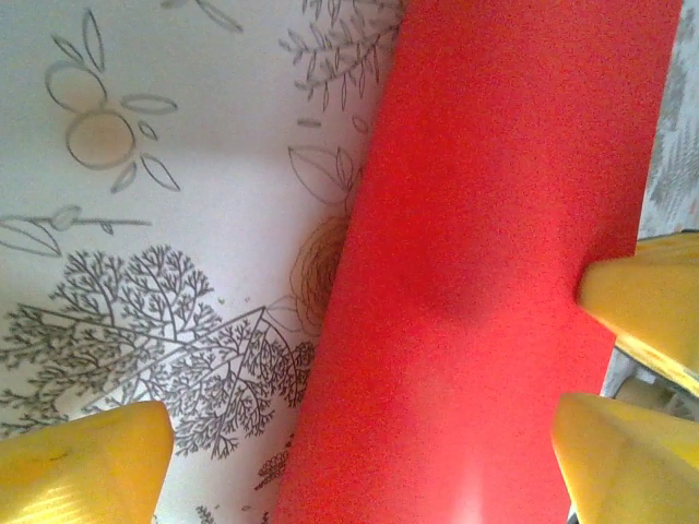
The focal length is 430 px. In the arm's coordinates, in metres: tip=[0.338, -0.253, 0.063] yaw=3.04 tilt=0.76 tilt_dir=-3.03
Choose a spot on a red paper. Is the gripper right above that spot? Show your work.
Red paper: at (504, 182)
Where the gripper would land: (255, 346)
Gap right in the image ≈ 0.059 m
Gap up in the image ≈ 0.046 m
Image right, in the arm's axes = (cos(yaw), sin(yaw)) = (cos(3.04), sin(3.04)) = (-0.995, 0.101)
Image up, in the arm's axes = (-sin(yaw), cos(yaw)) = (-0.101, -0.995)
Move = gap right × image right + gap up × image up = 0.059 × (-0.995, 0.101) + 0.046 × (-0.101, -0.995) = (-0.063, -0.040) m
Goal = tip + move = (0.338, -0.253) + (-0.063, -0.040) = (0.275, -0.293) m
Length of the move = √((-0.063)² + (-0.040)²) = 0.075 m
Lined up (within 0.02 m)? 0.075 ≥ 0.02, so no
